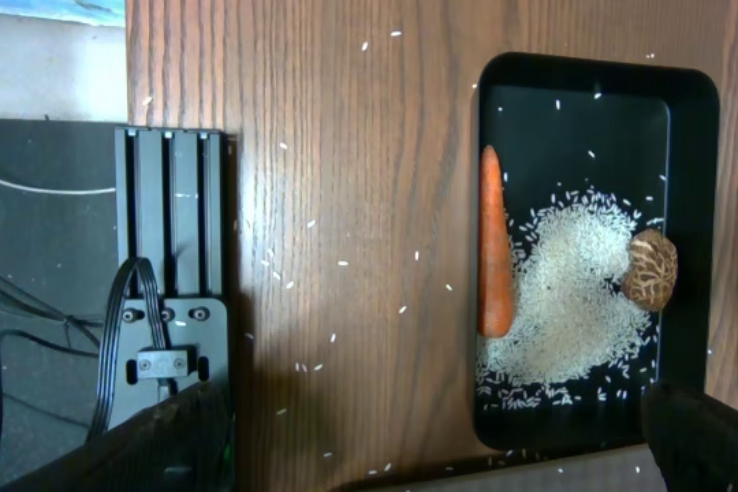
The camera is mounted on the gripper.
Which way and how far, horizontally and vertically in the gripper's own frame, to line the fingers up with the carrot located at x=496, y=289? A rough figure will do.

It's 4 cm to the right and 9 cm down in the gripper's frame.

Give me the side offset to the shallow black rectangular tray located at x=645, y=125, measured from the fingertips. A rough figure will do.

Around 17 cm to the right.

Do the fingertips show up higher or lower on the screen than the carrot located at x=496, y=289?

The fingertips are lower in the camera image.

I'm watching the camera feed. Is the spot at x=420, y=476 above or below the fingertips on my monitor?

The spot at x=420, y=476 appears below the fingertips in the shot.

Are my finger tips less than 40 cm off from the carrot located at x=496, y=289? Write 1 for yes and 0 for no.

1

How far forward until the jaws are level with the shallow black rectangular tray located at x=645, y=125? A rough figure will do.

That'd be 29 cm.

